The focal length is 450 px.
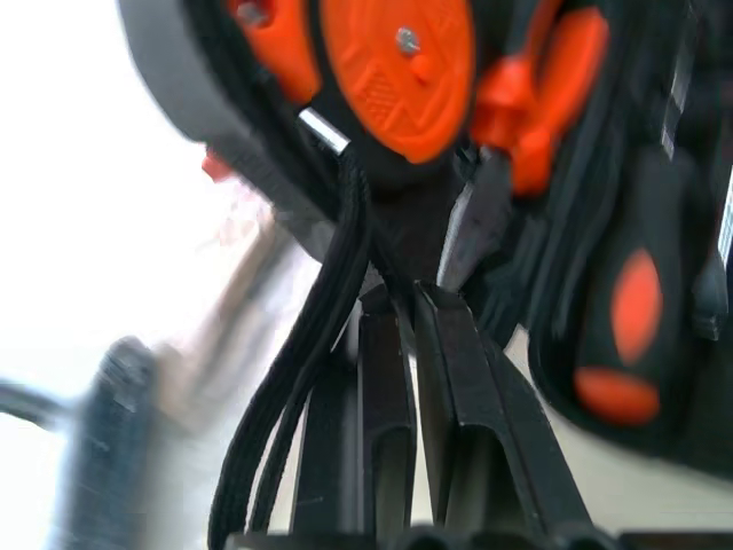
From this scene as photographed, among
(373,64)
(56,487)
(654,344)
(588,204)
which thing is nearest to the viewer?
(373,64)

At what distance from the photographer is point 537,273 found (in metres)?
0.15

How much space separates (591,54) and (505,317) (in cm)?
10.3

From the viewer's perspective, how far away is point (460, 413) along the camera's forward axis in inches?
2.41

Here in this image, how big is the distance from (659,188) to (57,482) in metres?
0.34

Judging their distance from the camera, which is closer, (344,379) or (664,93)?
(344,379)

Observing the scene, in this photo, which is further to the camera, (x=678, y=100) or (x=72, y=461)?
(x=72, y=461)

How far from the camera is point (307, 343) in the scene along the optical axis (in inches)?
2.80

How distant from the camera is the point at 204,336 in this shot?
1.029 feet

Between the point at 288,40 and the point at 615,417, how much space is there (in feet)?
0.42

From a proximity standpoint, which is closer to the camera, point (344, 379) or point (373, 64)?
point (344, 379)

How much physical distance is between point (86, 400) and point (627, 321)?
0.33 metres

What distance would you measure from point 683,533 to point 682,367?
80mm

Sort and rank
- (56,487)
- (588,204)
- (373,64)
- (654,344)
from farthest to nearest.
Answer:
1. (56,487)
2. (588,204)
3. (654,344)
4. (373,64)

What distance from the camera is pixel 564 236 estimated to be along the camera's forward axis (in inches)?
5.92

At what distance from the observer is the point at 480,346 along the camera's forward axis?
71 mm

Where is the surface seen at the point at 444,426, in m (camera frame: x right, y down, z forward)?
(0.011, 0.021, 0.062)

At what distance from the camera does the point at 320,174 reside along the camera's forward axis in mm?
78

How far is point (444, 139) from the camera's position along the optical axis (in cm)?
10.9

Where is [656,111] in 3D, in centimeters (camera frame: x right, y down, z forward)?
(10.1, -5.8, 15.7)

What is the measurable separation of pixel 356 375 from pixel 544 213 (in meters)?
0.12

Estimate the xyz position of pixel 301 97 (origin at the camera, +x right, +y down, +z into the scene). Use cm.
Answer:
(-1.1, -3.0, 7.7)

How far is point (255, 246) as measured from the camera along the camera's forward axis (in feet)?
1.08
